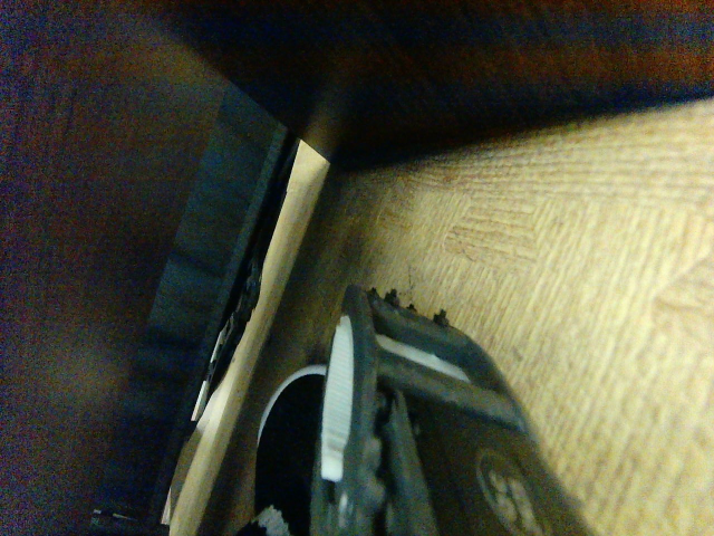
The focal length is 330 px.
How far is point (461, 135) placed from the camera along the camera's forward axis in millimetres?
106

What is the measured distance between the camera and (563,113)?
7.4 cm

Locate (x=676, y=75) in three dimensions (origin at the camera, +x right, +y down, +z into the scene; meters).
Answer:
(0.056, -0.027, 0.052)

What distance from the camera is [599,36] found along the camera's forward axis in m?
0.055

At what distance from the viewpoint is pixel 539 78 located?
2.75 inches

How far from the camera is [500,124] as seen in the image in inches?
3.55

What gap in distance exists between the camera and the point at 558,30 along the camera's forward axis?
5.8 centimetres

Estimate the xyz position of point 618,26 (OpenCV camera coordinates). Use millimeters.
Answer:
(45, -34, 51)

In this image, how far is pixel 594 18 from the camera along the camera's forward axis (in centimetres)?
5.3

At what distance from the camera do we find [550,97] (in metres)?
0.073

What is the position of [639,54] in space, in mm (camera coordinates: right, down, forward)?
(50, -30, 53)

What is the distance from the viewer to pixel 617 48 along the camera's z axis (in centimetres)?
5.5
